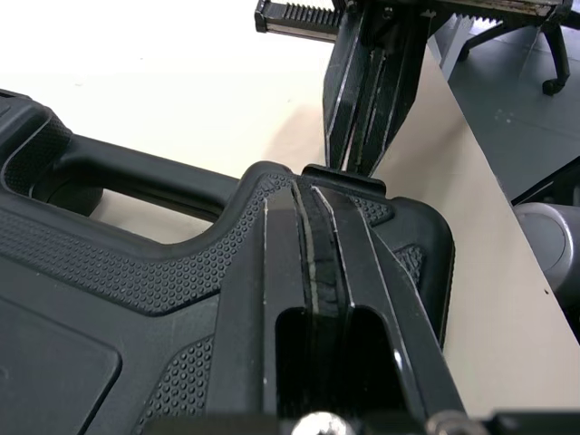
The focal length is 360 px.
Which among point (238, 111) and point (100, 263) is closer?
point (100, 263)

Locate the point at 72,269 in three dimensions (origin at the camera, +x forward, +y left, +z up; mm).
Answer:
(90, 55, -14)

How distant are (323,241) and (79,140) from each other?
122 millimetres

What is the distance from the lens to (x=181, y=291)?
8.2cm

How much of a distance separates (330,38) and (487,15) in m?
0.061

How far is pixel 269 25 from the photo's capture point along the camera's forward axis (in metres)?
0.165

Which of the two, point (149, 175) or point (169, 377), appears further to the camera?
point (149, 175)

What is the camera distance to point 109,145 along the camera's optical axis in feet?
0.457

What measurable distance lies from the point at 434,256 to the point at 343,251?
43 millimetres

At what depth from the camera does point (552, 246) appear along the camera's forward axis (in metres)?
0.280

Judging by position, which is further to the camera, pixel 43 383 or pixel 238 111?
pixel 238 111

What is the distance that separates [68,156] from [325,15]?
0.122 meters

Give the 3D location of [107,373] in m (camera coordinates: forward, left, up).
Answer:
(0.074, 0.038, -0.033)

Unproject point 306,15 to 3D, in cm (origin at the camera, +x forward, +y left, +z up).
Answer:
(15.8, -0.8, 8.9)

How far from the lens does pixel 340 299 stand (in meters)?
0.060

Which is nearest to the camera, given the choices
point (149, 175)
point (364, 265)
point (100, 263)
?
point (364, 265)

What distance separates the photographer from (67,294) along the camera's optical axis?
8.6cm

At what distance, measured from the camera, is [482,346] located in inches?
4.60

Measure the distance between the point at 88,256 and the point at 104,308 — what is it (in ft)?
0.057

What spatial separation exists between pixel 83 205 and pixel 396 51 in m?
0.140

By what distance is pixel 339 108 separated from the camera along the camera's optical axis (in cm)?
12.5

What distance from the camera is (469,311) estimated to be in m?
0.125

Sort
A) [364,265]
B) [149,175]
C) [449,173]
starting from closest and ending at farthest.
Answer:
[364,265], [149,175], [449,173]
